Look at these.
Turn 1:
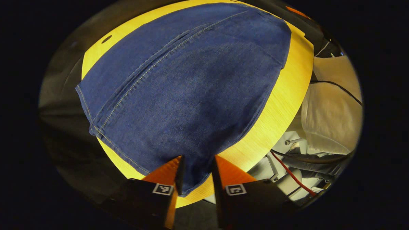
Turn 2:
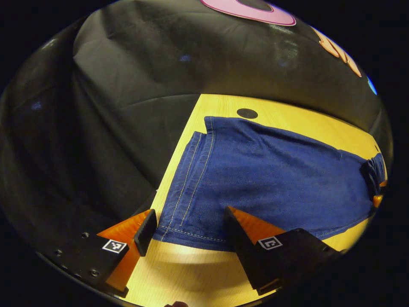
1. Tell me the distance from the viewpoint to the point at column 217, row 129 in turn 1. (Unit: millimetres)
About 129 mm
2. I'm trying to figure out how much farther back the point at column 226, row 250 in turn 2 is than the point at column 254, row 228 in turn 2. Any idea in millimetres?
About 24 mm
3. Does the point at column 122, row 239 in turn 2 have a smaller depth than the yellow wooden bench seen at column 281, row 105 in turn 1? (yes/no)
Yes
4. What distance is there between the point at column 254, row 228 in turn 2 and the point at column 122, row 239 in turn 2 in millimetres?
About 97 mm
